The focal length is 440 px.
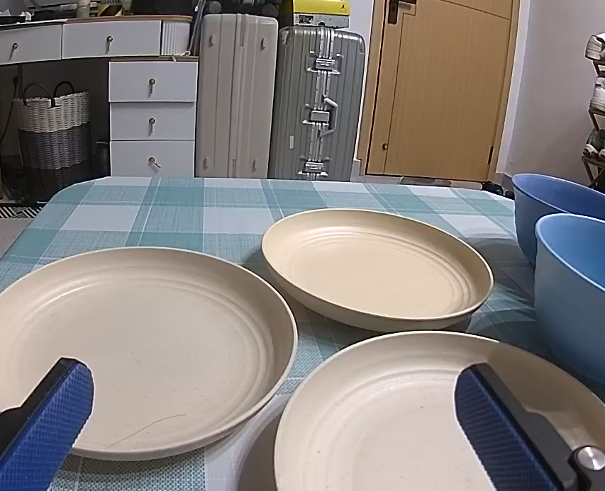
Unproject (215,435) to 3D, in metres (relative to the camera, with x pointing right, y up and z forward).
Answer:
(-0.045, -0.103, 0.215)

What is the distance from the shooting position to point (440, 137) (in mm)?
2926

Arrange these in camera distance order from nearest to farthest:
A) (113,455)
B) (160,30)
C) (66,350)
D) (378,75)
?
(113,455)
(66,350)
(160,30)
(378,75)

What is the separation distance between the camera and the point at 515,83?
2.838m

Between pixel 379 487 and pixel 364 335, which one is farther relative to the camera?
pixel 364 335

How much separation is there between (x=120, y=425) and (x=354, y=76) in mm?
2034

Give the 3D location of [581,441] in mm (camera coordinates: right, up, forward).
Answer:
(198, -137, 234)

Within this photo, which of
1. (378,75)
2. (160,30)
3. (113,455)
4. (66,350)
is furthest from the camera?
(378,75)

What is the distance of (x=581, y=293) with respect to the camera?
0.889 feet

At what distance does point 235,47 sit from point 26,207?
1303 mm

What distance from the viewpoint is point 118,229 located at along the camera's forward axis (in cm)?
49.5

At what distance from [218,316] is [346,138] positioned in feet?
6.269

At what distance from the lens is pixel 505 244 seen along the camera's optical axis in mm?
600

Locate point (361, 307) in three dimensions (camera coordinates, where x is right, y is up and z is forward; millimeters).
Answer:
(55, -57, 396)

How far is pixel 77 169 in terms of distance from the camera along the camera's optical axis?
6.541 ft

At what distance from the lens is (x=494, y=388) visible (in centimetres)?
9.1

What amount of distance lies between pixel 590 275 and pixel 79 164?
221.0 cm

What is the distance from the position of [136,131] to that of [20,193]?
2.502 ft

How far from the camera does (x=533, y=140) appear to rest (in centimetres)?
276.7

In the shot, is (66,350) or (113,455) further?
(66,350)

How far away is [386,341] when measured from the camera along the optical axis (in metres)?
0.297

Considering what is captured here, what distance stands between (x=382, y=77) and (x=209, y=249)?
253.0 cm

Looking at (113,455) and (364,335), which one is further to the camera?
(364,335)
